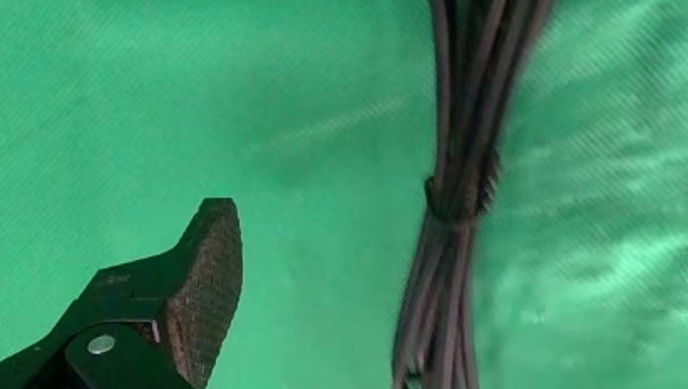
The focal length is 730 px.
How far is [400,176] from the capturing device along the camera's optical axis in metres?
0.18

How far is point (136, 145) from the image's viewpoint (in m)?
0.20

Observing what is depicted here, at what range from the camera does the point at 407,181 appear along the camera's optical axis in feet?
0.60

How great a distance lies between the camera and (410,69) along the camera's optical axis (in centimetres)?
17.5

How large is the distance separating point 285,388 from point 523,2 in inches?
4.77

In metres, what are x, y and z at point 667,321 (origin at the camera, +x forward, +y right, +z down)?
(0.179, 0.083, 0.033)

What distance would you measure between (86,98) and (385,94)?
0.08 m

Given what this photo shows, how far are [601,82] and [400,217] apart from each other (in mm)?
59

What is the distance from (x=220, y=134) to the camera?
0.621ft

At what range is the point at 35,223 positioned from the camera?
8.18 inches

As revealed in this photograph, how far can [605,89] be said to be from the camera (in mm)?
167

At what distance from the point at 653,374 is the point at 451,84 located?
3.68 inches

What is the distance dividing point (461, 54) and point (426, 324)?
69mm

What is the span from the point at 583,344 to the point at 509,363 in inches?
0.79

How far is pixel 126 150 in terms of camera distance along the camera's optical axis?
0.20 meters

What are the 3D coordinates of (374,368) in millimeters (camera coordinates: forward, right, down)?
(200, 9, 47)

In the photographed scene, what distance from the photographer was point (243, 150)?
0.621ft

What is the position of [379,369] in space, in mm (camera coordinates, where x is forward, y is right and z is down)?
(200, 10, 48)
